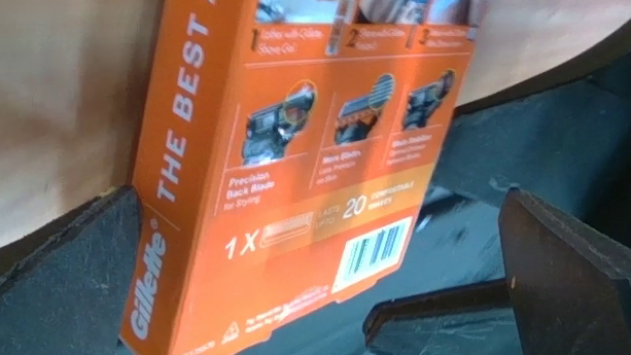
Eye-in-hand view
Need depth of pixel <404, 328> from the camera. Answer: about 0.155 m
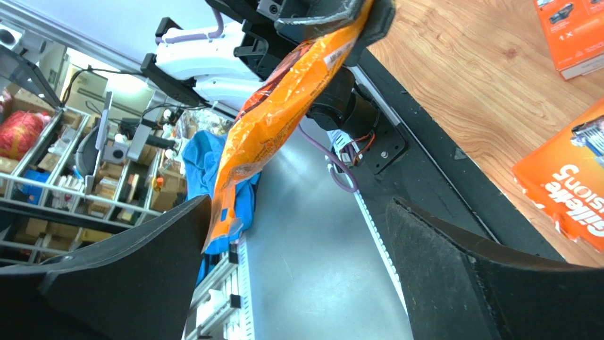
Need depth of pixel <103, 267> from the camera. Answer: about 0.070 m
